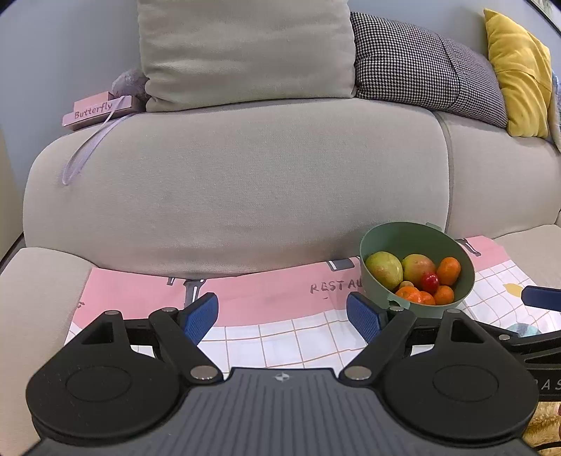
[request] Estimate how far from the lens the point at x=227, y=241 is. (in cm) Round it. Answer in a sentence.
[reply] The range from the camera to the point at x=227, y=241 is 44 centimeters.
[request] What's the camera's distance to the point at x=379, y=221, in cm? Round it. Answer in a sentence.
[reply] In camera coordinates, the point at x=379, y=221 has a depth of 48 centimeters.
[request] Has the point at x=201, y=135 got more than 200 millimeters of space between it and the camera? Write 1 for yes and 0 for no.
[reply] 1
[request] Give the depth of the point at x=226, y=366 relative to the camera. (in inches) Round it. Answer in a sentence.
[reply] Measured from the camera, the point at x=226, y=366 is 13 inches away.
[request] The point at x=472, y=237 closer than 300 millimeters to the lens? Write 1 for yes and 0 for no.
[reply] 0
